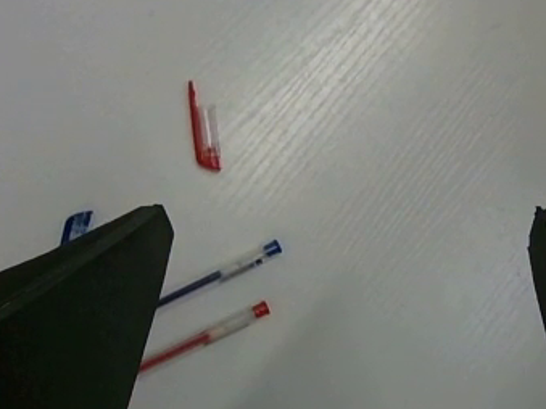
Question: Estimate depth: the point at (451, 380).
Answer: 359 mm.

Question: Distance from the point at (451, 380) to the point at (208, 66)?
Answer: 224 mm.

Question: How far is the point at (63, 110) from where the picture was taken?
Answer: 346 mm.

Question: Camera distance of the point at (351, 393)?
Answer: 354 mm.

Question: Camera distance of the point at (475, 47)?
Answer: 368 mm.

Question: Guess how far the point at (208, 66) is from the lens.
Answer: 354 mm.

